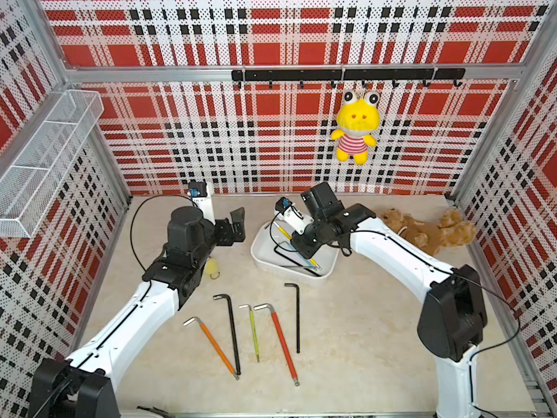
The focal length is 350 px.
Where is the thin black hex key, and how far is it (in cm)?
(297, 343), 90.4 cm
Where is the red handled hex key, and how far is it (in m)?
(281, 337), 0.910 m
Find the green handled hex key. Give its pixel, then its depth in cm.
(241, 306), 97.0 cm
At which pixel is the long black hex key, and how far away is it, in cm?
(236, 359), 87.5 cm
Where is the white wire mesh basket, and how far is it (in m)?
(18, 201), 0.706 m
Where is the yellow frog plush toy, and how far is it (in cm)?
(358, 115), 93.1 cm
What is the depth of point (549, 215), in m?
0.866
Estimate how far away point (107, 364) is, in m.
0.442
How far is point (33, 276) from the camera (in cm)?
82.1
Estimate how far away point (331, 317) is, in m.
0.963
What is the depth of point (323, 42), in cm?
87.1
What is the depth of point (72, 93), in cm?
91.0
